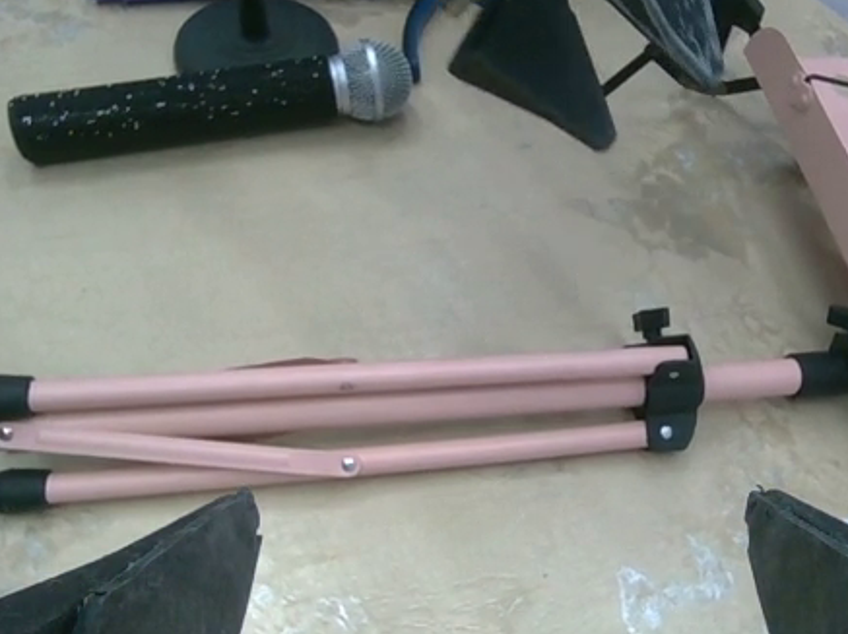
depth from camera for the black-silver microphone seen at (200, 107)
about 502 mm
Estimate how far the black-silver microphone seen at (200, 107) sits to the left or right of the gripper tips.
181 mm to the left
